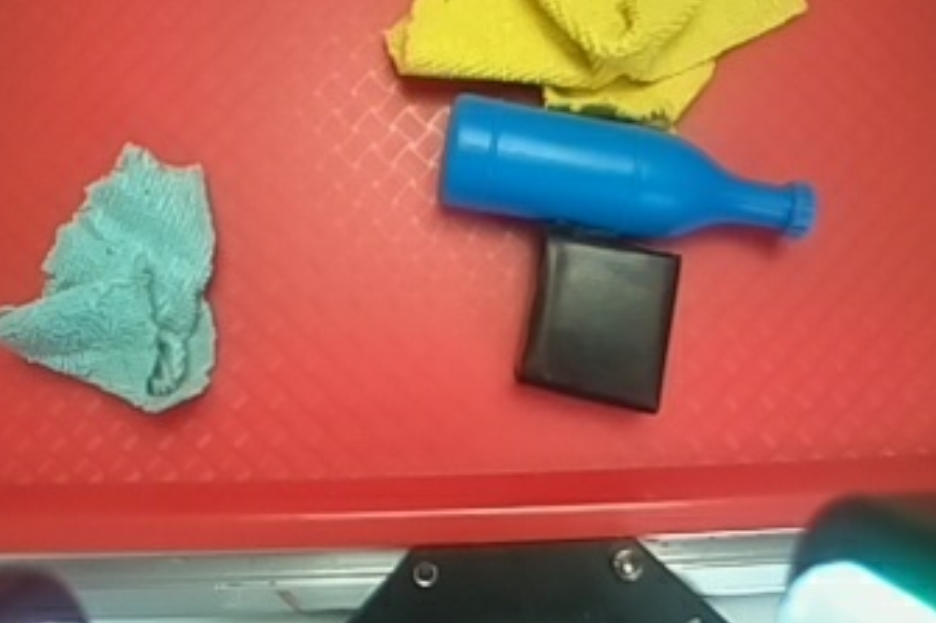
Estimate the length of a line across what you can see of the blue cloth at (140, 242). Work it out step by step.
Physical span ~ 6.8 cm
Edge pixels: (81, 381), (174, 165)
Span in pixels = sqrt((174 - 81)**2 + (381 - 165)**2) = 235 px
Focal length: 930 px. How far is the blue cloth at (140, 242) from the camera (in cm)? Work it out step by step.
Depth = focal length * physical span / span in pixels = 930 * 6.8 / 235 = 26.9 cm
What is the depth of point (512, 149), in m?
0.260
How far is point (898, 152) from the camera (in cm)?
29.4
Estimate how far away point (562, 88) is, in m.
0.279
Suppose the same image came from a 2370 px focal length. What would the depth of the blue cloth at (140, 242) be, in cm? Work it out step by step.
Depth = focal length * physical span / span in pixels = 2370 * 6.8 / 235 = 68.6 cm
